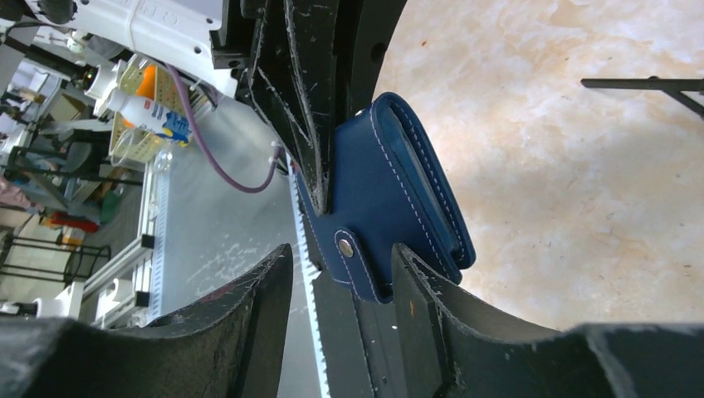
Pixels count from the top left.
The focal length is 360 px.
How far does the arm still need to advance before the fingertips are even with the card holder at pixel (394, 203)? about 0.8 cm
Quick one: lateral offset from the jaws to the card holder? right by 2.0 cm
